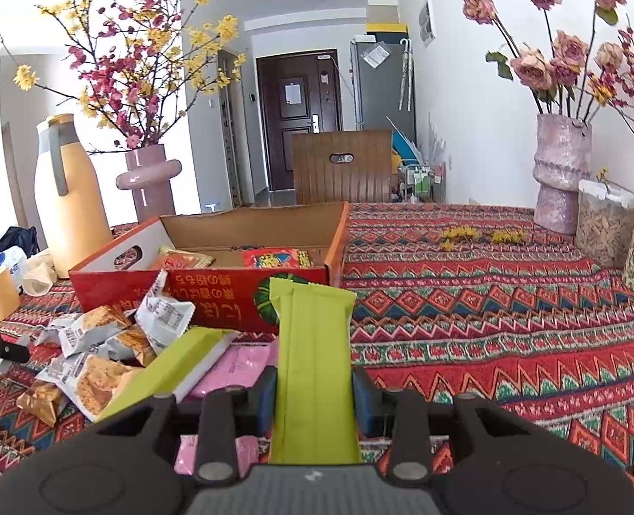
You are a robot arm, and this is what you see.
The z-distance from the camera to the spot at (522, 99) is 86.0 centimetres.
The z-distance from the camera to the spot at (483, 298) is 33.3 centimetres.
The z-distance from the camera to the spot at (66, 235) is 47.2 centimetres.
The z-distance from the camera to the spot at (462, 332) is 28.3 centimetres.
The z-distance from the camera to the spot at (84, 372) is 20.4 centimetres.
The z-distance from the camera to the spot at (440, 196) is 208.3 centimetres.
